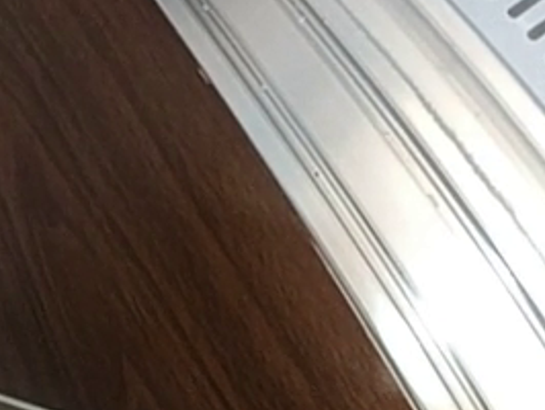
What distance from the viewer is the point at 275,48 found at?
256 mm

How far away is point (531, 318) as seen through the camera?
20.7 cm

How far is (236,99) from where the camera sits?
257 millimetres

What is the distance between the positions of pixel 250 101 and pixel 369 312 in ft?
0.29

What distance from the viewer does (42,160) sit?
0.28m

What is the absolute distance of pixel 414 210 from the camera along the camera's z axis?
0.23 metres

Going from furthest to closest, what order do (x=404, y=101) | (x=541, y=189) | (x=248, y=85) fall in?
(x=248, y=85)
(x=404, y=101)
(x=541, y=189)

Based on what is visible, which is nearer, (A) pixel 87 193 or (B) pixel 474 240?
(B) pixel 474 240

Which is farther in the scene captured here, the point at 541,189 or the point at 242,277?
the point at 242,277

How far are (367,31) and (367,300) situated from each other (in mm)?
95

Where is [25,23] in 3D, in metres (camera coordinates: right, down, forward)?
(-0.115, -0.086, 0.303)

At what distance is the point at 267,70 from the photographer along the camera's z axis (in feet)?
0.84

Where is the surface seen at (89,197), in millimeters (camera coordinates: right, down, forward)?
(-73, -3, 270)

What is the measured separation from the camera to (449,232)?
0.22m

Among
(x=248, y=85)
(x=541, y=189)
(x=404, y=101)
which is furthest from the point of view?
(x=248, y=85)

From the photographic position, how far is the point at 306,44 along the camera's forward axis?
252 millimetres

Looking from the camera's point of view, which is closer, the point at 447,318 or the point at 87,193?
the point at 447,318

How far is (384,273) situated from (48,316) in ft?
0.44

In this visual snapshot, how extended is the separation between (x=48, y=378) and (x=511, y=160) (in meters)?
0.19

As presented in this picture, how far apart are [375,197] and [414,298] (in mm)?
36

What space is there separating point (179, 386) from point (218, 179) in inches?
3.02

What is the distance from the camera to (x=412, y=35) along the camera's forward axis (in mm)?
238

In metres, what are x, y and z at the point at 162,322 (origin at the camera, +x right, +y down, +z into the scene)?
(-0.040, 0.043, 0.248)
